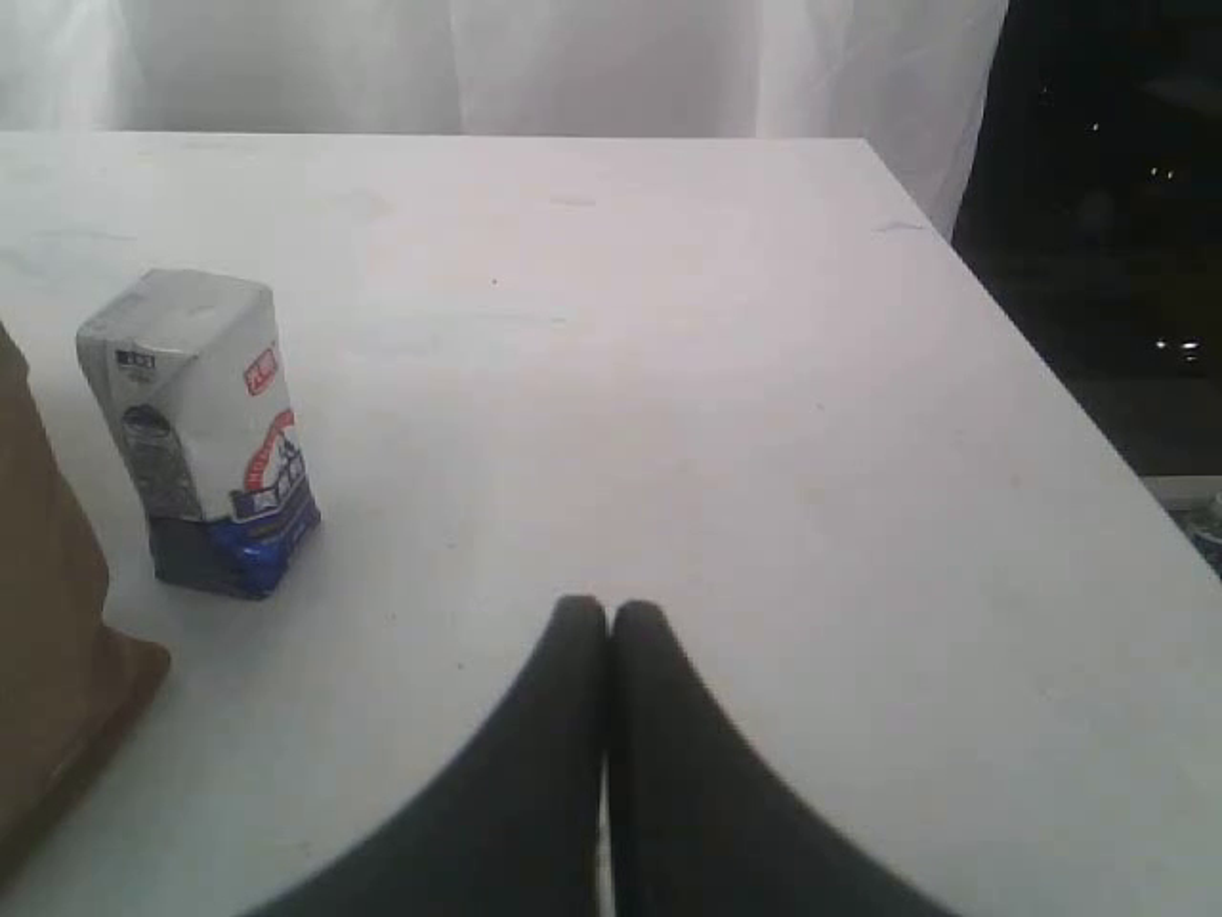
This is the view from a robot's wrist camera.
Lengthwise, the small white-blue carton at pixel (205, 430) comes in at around 11.5cm.
